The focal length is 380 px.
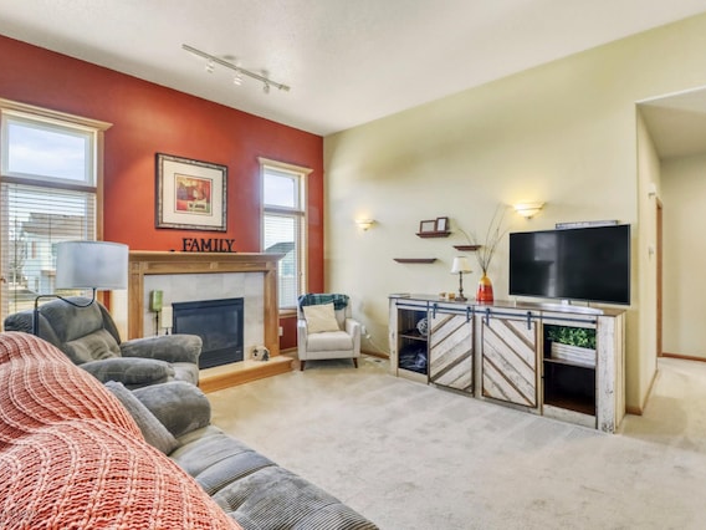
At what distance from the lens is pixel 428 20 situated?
3013 mm

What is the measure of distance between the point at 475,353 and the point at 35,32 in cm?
475

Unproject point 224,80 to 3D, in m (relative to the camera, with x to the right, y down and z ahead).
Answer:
(-1.35, -1.95, 4.10)

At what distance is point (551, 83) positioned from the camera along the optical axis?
3643 millimetres

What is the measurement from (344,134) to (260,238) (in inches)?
78.3

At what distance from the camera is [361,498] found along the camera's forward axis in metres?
2.12

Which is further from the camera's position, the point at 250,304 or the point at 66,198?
the point at 250,304

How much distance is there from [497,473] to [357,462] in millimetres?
878

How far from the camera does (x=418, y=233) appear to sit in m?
4.74

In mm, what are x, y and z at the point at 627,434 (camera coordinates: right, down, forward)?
(2066, 1278, 2814)

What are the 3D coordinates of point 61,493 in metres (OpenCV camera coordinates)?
(-0.35, 0.27, 0.47)

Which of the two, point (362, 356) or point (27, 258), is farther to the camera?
point (362, 356)

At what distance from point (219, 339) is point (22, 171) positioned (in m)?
2.39

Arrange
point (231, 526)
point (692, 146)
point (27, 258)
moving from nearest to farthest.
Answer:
point (231, 526), point (27, 258), point (692, 146)

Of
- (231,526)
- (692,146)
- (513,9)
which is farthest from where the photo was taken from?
(692,146)

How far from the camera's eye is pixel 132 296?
379 centimetres

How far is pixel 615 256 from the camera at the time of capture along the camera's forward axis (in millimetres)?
3073

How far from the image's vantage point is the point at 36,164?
3566 mm

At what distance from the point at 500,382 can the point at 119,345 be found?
10.5 feet

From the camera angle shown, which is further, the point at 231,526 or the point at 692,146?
the point at 692,146

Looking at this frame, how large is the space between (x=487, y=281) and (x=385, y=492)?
232 centimetres

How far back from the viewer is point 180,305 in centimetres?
419

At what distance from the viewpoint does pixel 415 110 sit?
4.82 m
